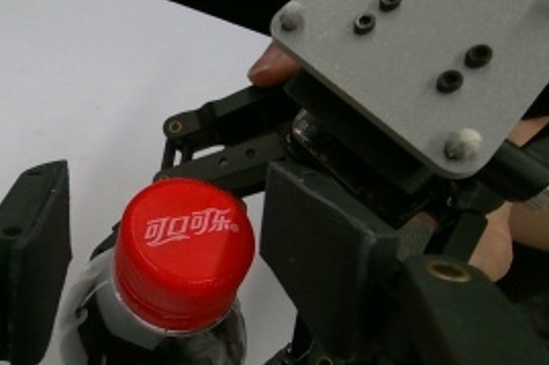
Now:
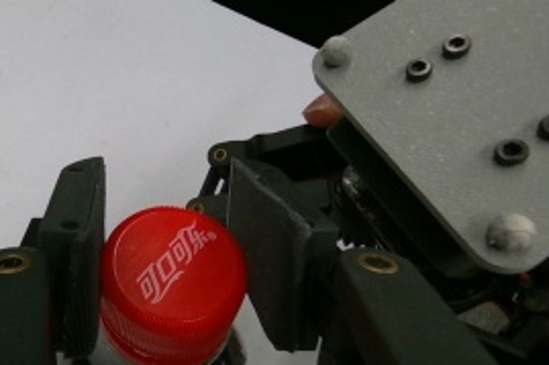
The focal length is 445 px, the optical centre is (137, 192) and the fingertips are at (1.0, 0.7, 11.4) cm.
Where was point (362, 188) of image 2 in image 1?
[312, 134]
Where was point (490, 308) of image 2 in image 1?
[422, 217]
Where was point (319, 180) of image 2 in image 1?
[269, 135]
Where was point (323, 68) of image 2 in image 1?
[282, 31]
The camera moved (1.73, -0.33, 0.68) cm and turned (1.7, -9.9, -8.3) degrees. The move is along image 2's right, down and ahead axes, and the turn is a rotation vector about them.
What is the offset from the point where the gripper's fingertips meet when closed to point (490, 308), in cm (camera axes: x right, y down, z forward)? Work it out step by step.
Match in image 1: (422, 217)
Lens distortion: small
Without the rotation = (422, 217) rotated by (-1.7, 9.9, 8.3) degrees = (537, 288)
Parallax in x = 537 - 490 = 47 px
Pixels from centre = 537 - 137 = 400 px
Depth = (focal length × move right - pixels from centre × move ahead) / parallax = (445 × 1.73 - 400 × 0.68) / 47 = (769.85 - 272) / 47 = 497.85 / 47 = 10.6 cm
Right of the camera = (x - centre x) × depth / focal length = (490 - 137) × 10.6 / 445 = 8.4 cm
Down from the camera = (y - centre y) × depth / focal length = (308 - 192) × 10.6 / 445 = 2.8 cm
Offset = (right, down, depth) - fingertips = (8.4, 2.8, 10.6) - (1.0, 0.7, 11.4) = (7.4, 2.1, -0.8) cm
Between the fingers? no
